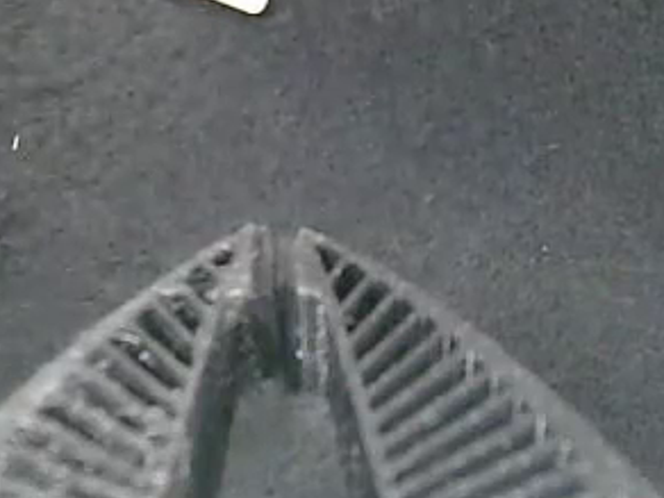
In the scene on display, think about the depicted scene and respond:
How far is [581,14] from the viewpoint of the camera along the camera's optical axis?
0.209 metres

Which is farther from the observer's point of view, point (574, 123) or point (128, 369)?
point (574, 123)

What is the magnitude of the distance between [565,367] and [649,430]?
19 millimetres

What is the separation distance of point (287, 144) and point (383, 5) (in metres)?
0.036

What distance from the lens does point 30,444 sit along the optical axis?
0.098 meters

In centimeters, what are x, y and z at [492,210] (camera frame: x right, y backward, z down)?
(3.1, -19.8, -0.7)

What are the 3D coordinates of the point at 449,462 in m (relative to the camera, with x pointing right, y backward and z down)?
(0.011, -0.097, 0.019)

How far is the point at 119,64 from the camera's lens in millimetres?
195

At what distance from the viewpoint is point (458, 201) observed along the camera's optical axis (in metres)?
0.197

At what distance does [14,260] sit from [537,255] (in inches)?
3.77

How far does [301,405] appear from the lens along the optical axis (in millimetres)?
185

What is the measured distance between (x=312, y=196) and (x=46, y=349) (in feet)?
0.177

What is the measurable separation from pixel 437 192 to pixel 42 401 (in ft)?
0.360

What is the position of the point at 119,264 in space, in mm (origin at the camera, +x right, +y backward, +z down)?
(-38, -187, 3)

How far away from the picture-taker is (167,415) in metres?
0.103

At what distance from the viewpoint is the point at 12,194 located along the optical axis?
18.8cm

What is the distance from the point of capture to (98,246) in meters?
0.188

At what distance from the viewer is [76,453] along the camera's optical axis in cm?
9.7

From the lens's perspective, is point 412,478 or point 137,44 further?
point 137,44

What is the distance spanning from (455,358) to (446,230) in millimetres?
90

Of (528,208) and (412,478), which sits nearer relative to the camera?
(412,478)
